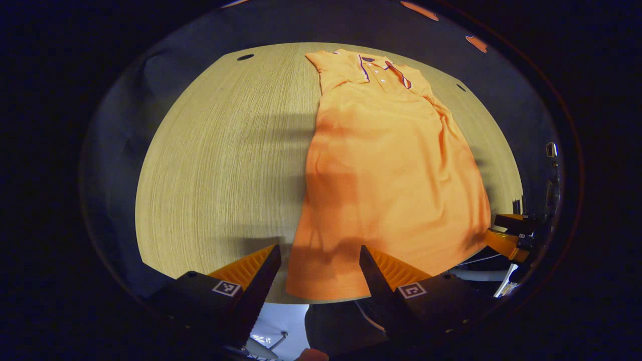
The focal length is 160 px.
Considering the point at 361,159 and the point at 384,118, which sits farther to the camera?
the point at 384,118

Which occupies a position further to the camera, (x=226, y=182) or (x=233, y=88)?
(x=233, y=88)

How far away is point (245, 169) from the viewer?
0.596 ft

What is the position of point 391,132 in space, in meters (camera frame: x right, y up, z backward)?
(0.105, 0.088, -0.212)

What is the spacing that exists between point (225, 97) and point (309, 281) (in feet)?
1.182

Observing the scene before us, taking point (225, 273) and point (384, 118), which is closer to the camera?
point (225, 273)

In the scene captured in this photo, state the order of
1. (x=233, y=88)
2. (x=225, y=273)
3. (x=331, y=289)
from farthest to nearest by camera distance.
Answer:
1. (x=233, y=88)
2. (x=331, y=289)
3. (x=225, y=273)

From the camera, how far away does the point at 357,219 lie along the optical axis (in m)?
0.169

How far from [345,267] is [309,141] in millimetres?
179

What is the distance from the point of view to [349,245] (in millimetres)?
160

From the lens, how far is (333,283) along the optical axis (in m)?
0.146

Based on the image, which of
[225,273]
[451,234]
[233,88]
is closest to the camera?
[225,273]

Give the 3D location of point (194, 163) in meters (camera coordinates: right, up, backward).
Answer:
(-0.183, 0.034, -0.177)

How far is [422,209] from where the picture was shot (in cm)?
17.8

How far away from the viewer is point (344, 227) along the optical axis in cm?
16.5

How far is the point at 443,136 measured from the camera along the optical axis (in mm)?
217

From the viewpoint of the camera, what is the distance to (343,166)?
0.188 metres

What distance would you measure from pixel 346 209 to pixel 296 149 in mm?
102

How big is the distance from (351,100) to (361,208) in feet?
0.635

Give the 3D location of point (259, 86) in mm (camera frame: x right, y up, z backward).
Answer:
(-118, 212, -237)

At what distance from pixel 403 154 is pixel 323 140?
11.3 cm

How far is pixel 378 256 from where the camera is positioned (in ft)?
0.394

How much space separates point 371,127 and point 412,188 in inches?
4.41
